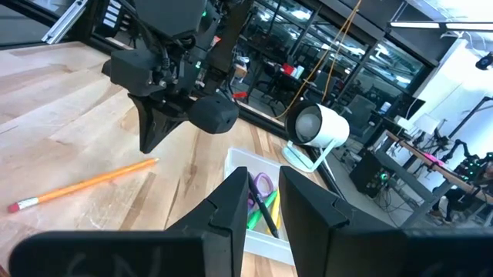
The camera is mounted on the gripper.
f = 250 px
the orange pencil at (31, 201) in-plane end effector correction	21.4 centimetres to the left, 8.3 centimetres down
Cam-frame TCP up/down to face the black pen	down
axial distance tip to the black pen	20.7 centimetres
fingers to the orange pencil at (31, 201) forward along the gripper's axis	10.3 centimetres
